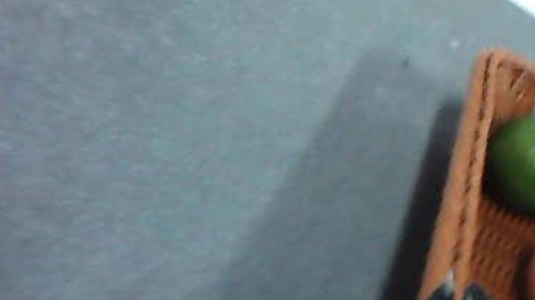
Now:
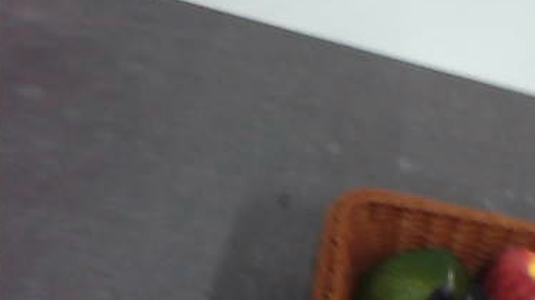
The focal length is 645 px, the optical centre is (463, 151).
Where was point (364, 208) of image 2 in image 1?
[508, 71]
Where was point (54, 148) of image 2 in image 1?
out of view
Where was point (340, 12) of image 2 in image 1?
out of view
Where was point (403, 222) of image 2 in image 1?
out of view
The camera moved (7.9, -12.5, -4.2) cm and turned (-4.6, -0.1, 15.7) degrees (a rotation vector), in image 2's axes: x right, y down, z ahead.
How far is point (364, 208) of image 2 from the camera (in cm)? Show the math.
Same point in image 1: (508, 71)
Lens distortion: small
Without the rotation = (508, 71) rotated by (4.6, 0.1, -15.7) degrees = (479, 9)
Parallax in y = 9 - 208 = -199 px
Pixels from centre = 9 - 151 = -142 px
Depth = (focal length * move down - pixels from centre * move ahead) / parallax = (645 * (-12.5) - (-142) * (-4.2)) / (-199) = (-8062.5 - 596.4) / (-199) = -8658.9 / (-199) = 43.5 cm
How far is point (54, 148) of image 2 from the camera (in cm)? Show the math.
Same point in image 1: out of view, so can't triangulate
Depth by eye ~ 47.0 cm
